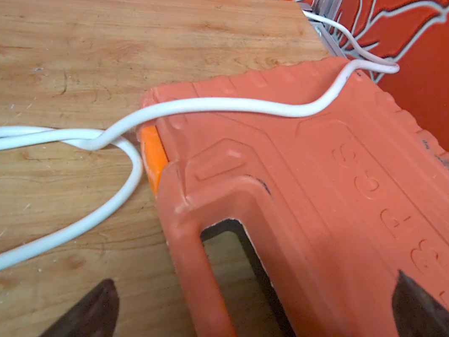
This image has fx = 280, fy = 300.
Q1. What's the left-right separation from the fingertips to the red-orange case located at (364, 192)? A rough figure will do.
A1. The sideways correction needed to align the end effector with the red-orange case located at (364, 192) is 6 cm to the right.

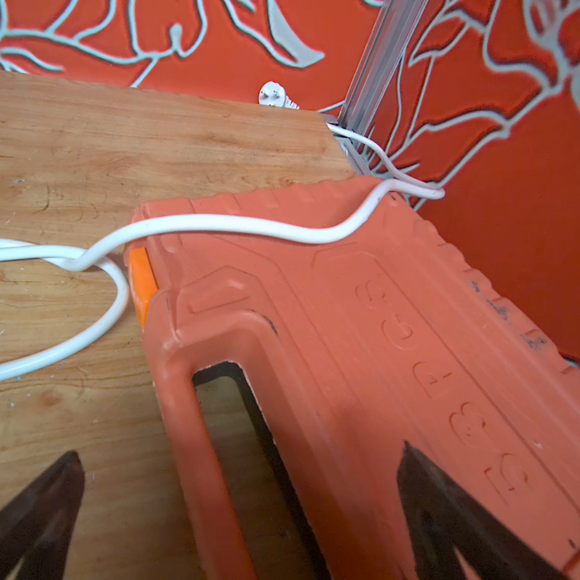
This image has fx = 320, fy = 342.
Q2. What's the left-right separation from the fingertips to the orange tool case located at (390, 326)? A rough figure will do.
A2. The sideways correction needed to align the end effector with the orange tool case located at (390, 326) is 7 cm to the right.

